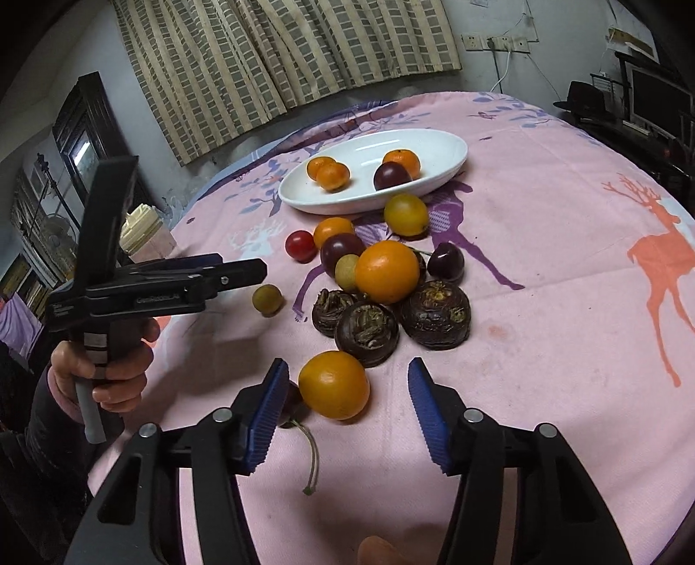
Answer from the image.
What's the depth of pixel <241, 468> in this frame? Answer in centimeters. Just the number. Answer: 6.1
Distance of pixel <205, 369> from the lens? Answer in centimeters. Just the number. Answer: 20.0
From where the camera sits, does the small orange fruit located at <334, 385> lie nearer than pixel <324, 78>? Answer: Yes
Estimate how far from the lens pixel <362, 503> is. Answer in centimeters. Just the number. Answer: 10.1
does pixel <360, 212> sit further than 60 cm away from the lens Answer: No
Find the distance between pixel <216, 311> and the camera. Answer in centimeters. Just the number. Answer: 24.9
